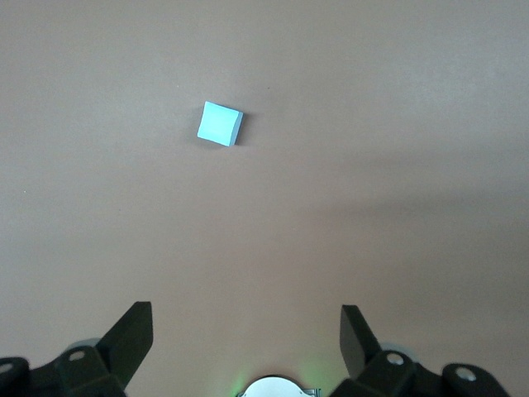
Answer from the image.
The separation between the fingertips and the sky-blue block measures 17 inches.
